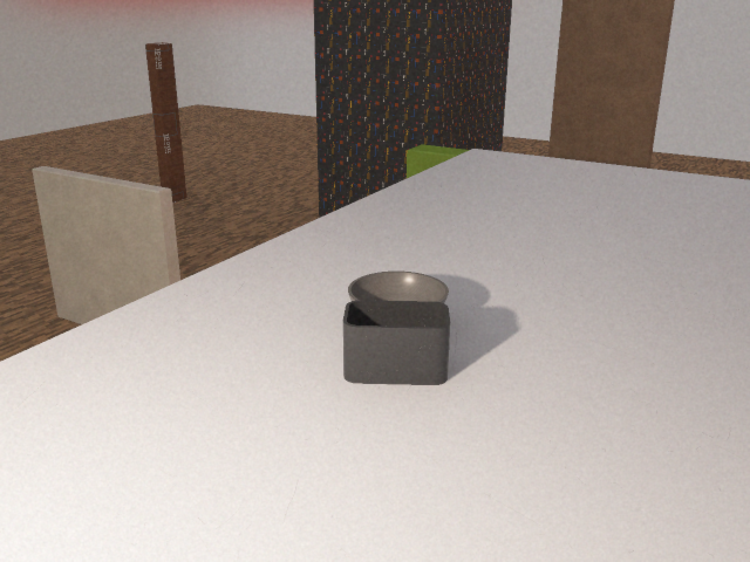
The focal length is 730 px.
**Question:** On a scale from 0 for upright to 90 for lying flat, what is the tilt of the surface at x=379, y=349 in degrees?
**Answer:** 0

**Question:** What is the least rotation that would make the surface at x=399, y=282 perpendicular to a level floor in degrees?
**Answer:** 28

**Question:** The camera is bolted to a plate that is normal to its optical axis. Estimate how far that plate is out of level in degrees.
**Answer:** 68

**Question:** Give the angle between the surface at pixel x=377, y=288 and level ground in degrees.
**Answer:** 57

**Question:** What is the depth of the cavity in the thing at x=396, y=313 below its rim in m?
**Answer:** 0.048

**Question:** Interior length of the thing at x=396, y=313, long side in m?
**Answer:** 0.080

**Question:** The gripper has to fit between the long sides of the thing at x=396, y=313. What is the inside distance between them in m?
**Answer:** 0.047

